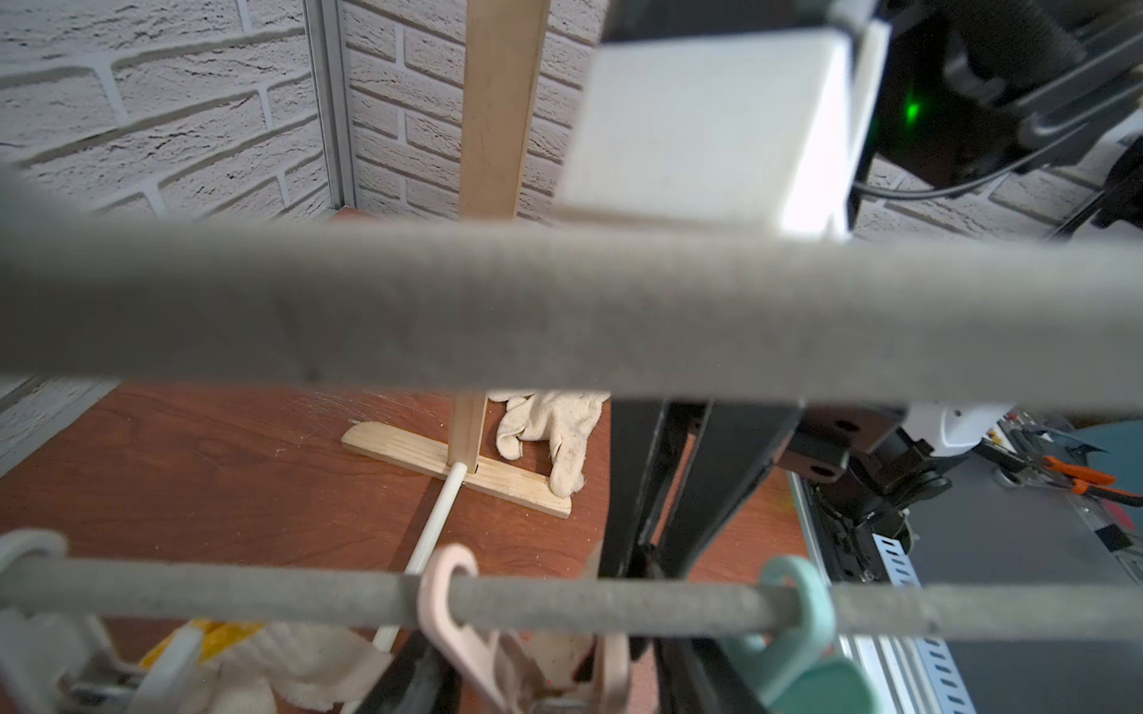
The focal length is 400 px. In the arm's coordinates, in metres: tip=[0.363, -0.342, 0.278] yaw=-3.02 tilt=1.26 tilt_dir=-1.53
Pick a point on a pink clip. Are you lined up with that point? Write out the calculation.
Pink clip: pixel (494, 663)
Going straight down, the gripper lands: below the picture
Error right in the picture ≈ -0.015 m
Error up in the picture ≈ -0.015 m, after correcting for the viewing angle (in raw pixels, the point is above the landing spot)
Picture right, in the arm's axes = (cos(yaw), sin(yaw)) = (cos(-3.02), sin(-3.02)) = (-0.993, -0.121)
Picture up, in the arm's axes = (-sin(yaw), cos(yaw)) = (0.121, -0.993)
Move = error right · picture right + error up · picture up = -0.015 · (-0.993, -0.121) + (-0.015) · (0.121, -0.993) = (0.013, 0.017) m
Goal = tip + move = (0.363, -0.342) + (0.013, 0.017) = (0.376, -0.325) m
Distance to move = √(0.013² + 0.017²) = 0.021 m
Lined up (within 0.02 m)? 0.021 ≥ 0.02, so no
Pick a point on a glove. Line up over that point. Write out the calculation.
Glove: pixel (557, 417)
Going straight down, the gripper lands: below the picture
Error right in the picture ≈ 0.049 m
Error up in the picture ≈ 0.240 m
Picture right, in the arm's axes = (cos(yaw), sin(yaw)) = (cos(-3.02), sin(-3.02)) = (-0.993, -0.121)
Picture up, in the arm's axes = (-sin(yaw), cos(yaw)) = (0.121, -0.993)
Move = error right · picture right + error up · picture up = 0.049 · (-0.993, -0.121) + 0.240 · (0.121, -0.993) = (-0.020, -0.244) m
Goal = tip + move = (0.363, -0.342) + (-0.020, -0.244) = (0.343, -0.586) m
Distance to move = √((-0.020)² + (-0.244)²) = 0.245 m
Already lined up (within 0.02 m)? 0.245 ≥ 0.02, so no
